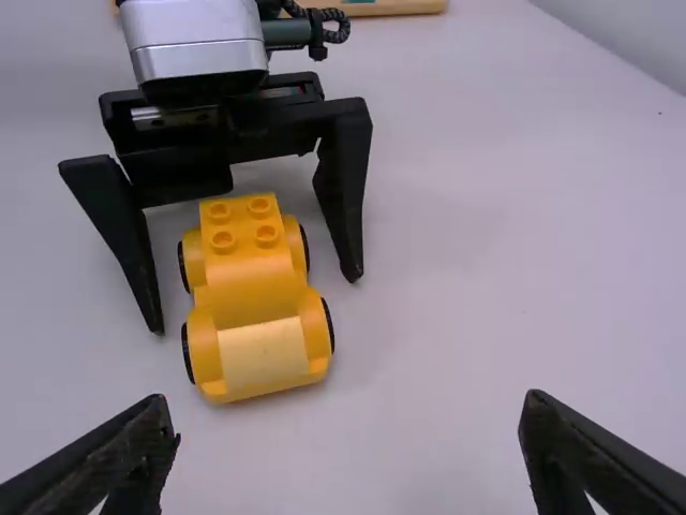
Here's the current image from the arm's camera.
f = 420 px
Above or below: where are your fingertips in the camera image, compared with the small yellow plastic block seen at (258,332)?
below
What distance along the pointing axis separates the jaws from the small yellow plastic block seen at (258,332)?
6.0 centimetres
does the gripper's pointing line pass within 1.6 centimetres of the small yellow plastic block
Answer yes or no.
no
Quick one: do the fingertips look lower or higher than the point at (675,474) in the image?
higher
